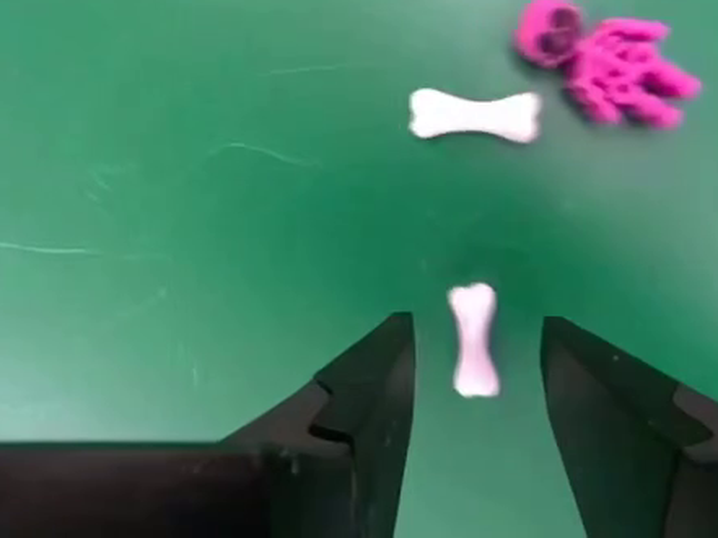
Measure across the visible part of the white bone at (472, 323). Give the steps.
Real size ≈ 2.5 cm
Opposite edges: (471, 284), (475, 397)
Apparent size = √((475 - 471)² + (397 - 284)²) = 113 px
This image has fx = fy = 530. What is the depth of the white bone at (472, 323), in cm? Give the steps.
Depth = focal length · real size / apparent size = 530 · 2.5 / 113 = 11.7 cm
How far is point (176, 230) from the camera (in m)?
0.110
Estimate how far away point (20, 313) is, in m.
0.115
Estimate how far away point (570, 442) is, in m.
0.090
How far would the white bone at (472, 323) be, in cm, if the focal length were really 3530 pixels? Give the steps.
Depth = focal length · real size / apparent size = 3530 · 2.5 / 113 = 78.1 cm
